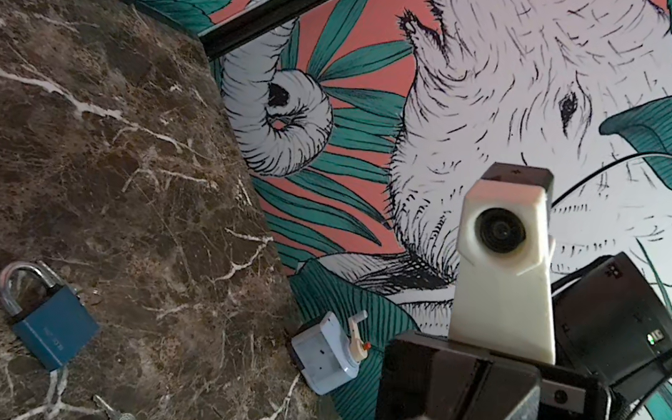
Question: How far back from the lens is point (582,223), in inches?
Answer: Approximately 26.2 in.

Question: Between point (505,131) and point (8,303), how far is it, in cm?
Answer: Approximately 60.7 cm.

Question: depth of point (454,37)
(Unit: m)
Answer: Approximately 0.724 m.

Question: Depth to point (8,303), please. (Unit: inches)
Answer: Approximately 13.8 in.

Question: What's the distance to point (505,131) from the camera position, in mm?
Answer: Approximately 702 mm.

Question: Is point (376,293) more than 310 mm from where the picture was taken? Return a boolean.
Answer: True

